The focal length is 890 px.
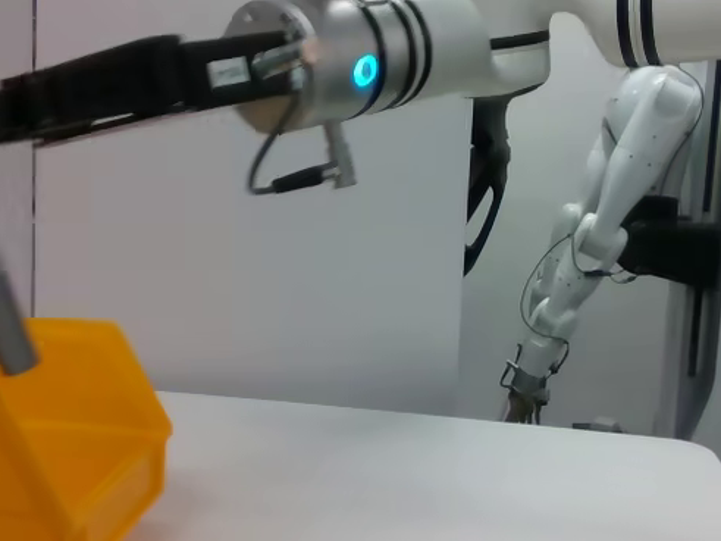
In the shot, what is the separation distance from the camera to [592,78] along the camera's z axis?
2.442m

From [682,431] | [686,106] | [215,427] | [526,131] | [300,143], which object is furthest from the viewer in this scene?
[526,131]

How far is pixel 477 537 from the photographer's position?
53.9 cm

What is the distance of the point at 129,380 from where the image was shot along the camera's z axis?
517 mm

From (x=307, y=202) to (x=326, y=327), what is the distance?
0.386 ft

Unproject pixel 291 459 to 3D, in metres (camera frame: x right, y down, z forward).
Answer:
(-0.050, 0.137, 0.651)

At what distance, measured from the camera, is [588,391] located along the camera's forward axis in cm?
248.1

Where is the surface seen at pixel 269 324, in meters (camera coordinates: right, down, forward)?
(-0.085, 0.050, 0.833)

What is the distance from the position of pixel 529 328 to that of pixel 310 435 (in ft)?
4.196

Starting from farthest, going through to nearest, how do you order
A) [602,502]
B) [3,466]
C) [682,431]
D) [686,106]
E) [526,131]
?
[526,131] > [682,431] > [686,106] > [602,502] > [3,466]

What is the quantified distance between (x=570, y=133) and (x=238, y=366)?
183.6cm

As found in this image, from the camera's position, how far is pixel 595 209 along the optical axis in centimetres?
203.9

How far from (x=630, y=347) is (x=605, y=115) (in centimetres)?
75.9

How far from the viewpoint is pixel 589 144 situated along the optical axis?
247.4 centimetres

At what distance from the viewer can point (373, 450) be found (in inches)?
26.63

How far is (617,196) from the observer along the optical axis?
180.0cm

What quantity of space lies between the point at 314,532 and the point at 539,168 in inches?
81.88

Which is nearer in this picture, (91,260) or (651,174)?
(91,260)

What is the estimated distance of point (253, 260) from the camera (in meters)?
0.825

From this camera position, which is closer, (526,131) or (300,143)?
(300,143)

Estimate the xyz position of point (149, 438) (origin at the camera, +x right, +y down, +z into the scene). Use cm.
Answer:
(-11.8, 9.4, 50.4)

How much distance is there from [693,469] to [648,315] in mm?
1849

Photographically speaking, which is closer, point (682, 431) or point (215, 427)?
point (215, 427)
